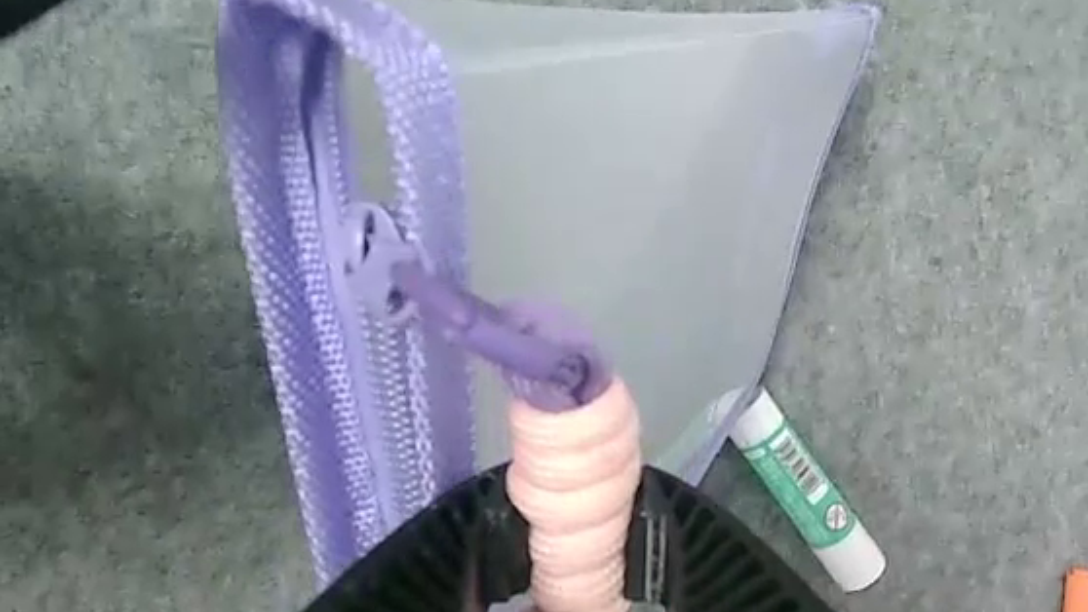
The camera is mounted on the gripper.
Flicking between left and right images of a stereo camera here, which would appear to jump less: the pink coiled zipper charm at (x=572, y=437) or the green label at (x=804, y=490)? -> the green label
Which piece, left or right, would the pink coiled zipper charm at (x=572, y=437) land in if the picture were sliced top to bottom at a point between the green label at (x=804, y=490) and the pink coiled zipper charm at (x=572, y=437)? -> left
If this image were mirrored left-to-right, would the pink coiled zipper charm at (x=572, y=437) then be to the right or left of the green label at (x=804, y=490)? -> right
